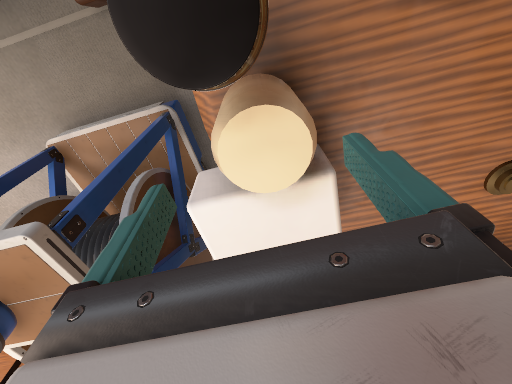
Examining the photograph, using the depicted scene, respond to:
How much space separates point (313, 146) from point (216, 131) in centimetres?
7.8

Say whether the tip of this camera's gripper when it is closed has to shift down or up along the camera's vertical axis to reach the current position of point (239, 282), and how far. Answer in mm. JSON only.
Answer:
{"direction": "down", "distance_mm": 34}

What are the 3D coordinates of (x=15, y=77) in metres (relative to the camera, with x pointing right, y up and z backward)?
(-0.935, 0.445, -0.948)

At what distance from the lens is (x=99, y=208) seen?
46.2 cm

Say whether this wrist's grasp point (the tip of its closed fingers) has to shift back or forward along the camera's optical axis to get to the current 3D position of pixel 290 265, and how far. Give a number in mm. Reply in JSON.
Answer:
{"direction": "back", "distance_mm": 92}

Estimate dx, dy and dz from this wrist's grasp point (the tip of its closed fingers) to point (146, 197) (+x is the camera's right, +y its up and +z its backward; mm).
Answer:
(-62, -14, 11)

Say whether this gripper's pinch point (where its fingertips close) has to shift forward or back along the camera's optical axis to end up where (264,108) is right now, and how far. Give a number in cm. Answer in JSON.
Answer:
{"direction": "forward", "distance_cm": 2.3}

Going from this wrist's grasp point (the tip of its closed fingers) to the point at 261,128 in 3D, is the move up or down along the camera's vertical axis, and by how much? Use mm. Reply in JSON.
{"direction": "up", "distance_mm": 36}

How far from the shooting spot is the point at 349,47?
24.3 centimetres

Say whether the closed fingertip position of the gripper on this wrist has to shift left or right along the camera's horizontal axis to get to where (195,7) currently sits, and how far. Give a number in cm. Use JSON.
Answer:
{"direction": "left", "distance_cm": 2.9}

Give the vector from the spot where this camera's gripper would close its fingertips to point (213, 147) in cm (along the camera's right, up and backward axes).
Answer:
(-3.3, 2.5, -4.8)

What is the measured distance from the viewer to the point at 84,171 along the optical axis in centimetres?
102.8

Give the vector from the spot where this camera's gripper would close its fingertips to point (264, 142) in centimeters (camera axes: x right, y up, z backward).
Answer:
(0.8, 2.7, -3.7)

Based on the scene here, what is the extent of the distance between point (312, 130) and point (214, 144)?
0.079 metres

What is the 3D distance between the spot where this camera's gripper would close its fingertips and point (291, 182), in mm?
66

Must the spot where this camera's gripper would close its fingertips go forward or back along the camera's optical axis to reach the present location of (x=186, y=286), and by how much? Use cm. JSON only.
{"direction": "back", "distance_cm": 8.9}

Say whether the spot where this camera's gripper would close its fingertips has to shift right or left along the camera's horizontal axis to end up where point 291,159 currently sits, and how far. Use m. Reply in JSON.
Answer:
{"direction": "right", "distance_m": 0.030}

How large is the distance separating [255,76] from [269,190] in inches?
4.56

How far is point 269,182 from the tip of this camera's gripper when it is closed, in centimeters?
5.9

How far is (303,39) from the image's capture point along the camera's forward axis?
238mm
